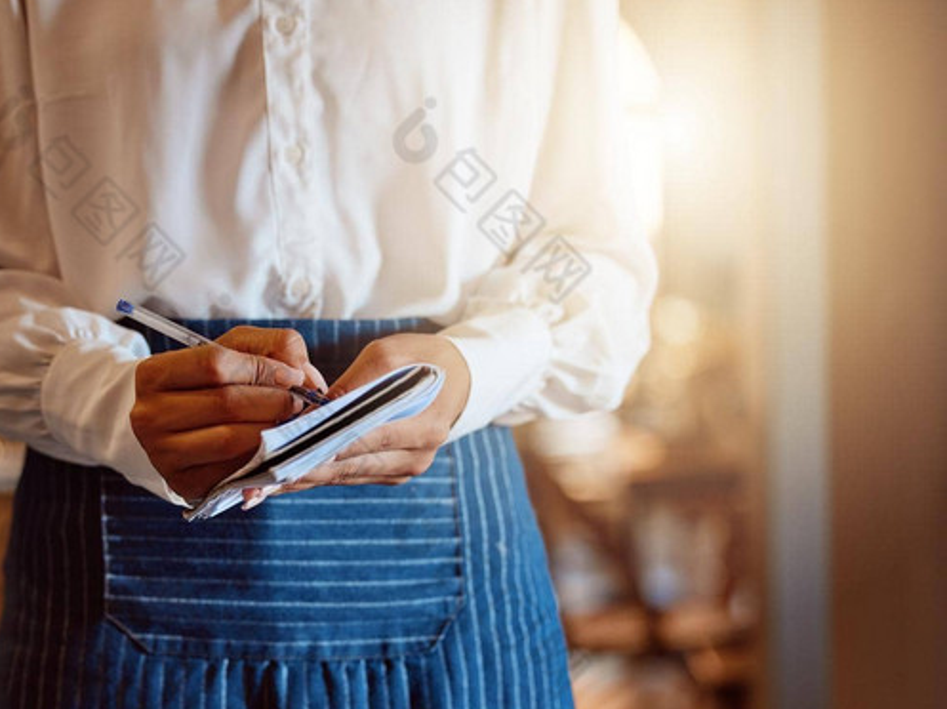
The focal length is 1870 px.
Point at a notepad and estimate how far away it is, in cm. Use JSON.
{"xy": [324, 433], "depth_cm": 97.1}
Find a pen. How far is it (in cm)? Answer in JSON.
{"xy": [197, 342], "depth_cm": 109.2}
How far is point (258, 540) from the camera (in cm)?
114.4
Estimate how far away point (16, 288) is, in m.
1.190
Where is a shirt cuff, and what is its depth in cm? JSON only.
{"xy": [101, 410], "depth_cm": 109.2}
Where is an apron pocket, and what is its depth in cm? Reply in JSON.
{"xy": [290, 570], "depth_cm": 114.2}
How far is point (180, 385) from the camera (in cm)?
103.1
